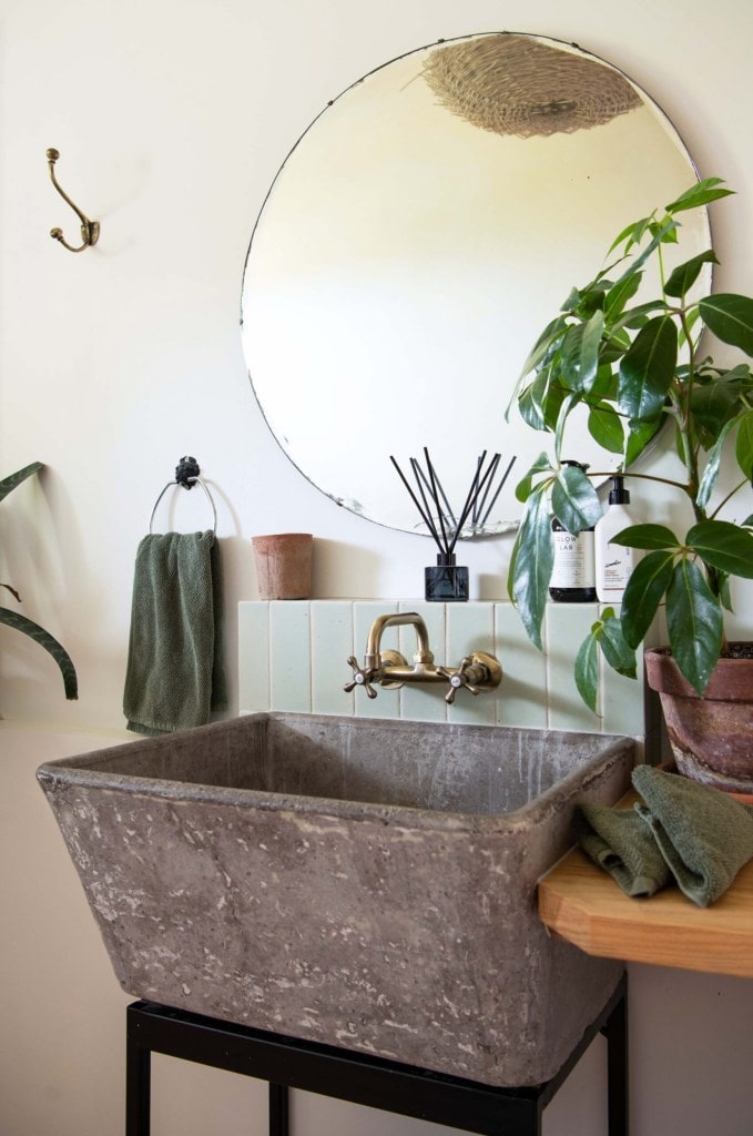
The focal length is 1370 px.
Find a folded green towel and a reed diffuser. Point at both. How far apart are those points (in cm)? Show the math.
Folded green towel: at (173, 634), depth ≈ 206.0 cm
Reed diffuser: at (451, 523), depth ≈ 189.1 cm
Offset across the image ≈ 43.9 cm
Depth offset = 206.0 - 189.1 = 16.9 cm
Total distance = sqrt(offset across the image^2 + depth offset^2) = sqrt(43.9^2 + 16.9^2) = 47.0 cm
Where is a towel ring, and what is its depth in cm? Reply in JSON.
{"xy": [187, 483], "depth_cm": 212.0}
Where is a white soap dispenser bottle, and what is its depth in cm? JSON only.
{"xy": [613, 554], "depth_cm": 169.9}
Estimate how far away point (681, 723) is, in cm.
154.0
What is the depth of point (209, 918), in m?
1.45
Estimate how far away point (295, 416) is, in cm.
201.4
